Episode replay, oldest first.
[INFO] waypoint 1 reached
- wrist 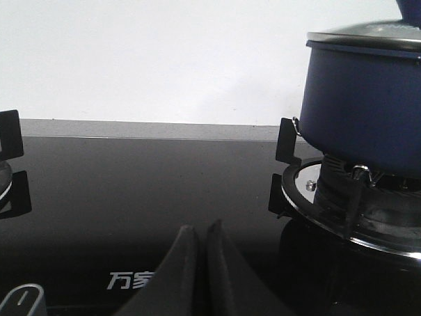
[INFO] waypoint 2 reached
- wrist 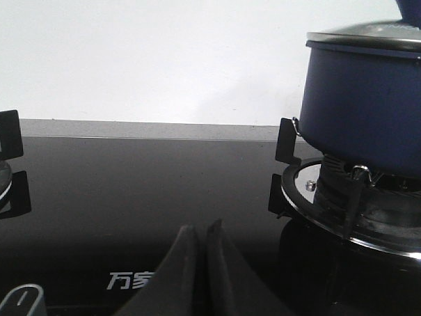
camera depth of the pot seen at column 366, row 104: 23.9cm
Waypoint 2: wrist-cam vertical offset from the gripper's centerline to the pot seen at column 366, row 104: up by 1.9cm
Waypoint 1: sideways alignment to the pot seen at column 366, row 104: right by 11.5cm
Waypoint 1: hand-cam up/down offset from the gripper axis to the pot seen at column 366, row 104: up by 1.9cm
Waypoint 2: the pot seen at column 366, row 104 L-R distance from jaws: right by 11.5cm
